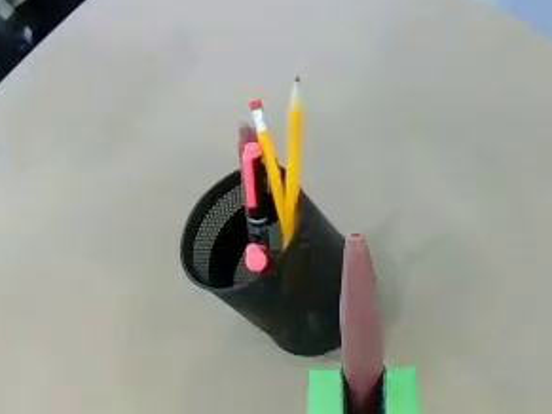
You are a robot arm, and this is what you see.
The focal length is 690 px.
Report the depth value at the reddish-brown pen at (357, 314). 0.145m
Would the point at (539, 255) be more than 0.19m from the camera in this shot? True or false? True
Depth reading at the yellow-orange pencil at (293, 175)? 0.373m
